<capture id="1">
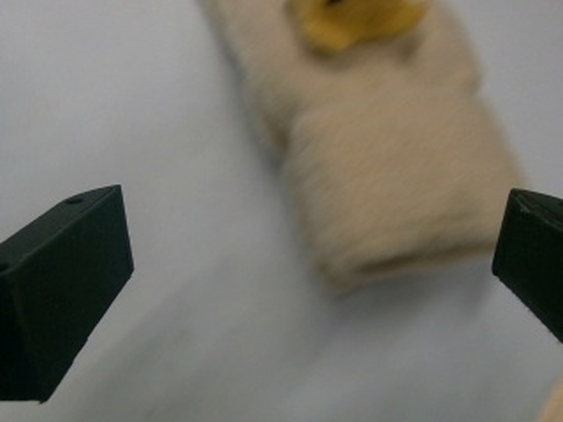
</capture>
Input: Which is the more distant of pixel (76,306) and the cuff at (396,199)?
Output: the cuff at (396,199)
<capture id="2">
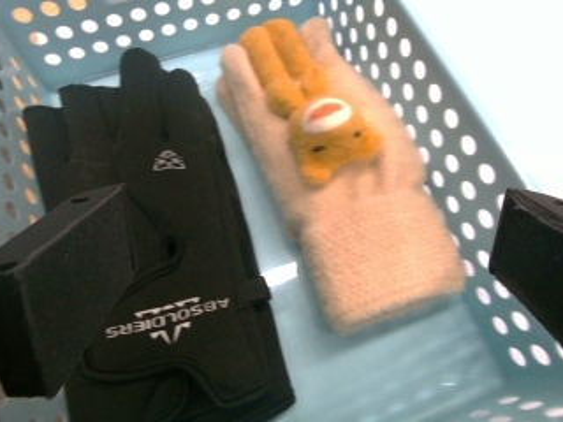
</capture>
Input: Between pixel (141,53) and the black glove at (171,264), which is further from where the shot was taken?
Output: pixel (141,53)
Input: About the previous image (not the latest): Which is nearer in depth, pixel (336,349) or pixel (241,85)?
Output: pixel (336,349)
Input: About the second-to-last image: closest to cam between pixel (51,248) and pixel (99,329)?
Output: pixel (51,248)
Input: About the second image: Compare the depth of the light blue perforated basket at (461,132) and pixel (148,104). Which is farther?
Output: pixel (148,104)
